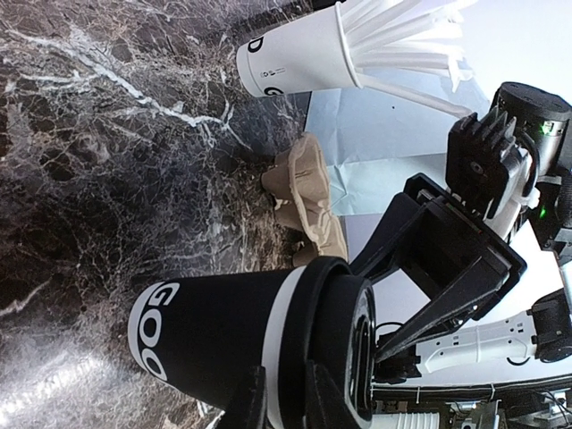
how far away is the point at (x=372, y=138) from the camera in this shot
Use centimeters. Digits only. 36.2
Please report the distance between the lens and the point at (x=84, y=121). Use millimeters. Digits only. 134
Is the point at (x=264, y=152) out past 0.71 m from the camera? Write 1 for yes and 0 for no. 0
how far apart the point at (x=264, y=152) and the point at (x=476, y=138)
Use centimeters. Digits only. 23.0
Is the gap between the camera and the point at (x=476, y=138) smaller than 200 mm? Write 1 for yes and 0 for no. 1
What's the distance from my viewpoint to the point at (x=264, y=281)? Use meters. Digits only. 0.126
